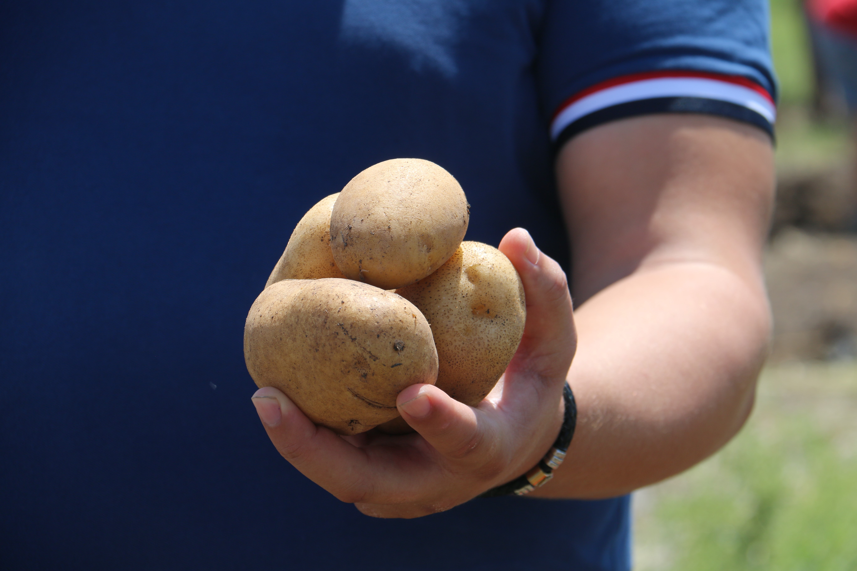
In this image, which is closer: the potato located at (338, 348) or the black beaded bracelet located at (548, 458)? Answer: The potato
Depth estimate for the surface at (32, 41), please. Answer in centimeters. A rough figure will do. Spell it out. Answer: Sixty centimetres
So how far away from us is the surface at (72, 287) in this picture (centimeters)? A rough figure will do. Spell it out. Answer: Fifty-seven centimetres
